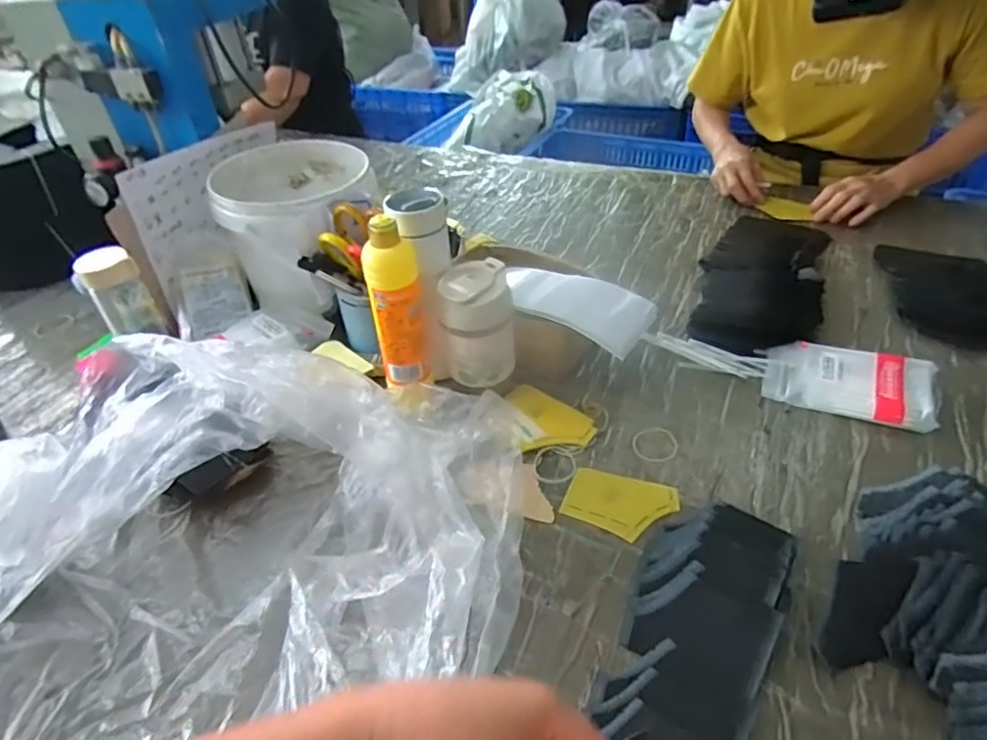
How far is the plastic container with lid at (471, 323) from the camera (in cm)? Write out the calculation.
Edge pixels: (467, 261), (489, 388)
Physical span ≈ 14.8 cm
Span in the image = √((489 - 467)² + (388 - 261)²) = 129 px
Focal length ≈ 590 px
Distance from the camera = focal length × physical span / span in the image = 590 × 14.8 / 129 = 67.7 cm
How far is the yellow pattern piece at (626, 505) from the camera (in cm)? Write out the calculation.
Edge pixels: (569, 485), (679, 510)
Physical span ≈ 11.3 cm
Span in the image = √((679 - 569)² + (510 - 485)²) = 113 px
Distance from the camera = focal length × physical span / span in the image = 590 × 11.3 / 113 = 59.0 cm
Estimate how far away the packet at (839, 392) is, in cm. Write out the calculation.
Edge pixels: (765, 368), (937, 400)
Physical span ≈ 20.1 cm
Span in the image = √((937 - 765)² + (400 - 368)²) = 175 px
Distance from the camera = focal length × physical span / span in the image = 590 × 20.1 / 175 = 67.8 cm
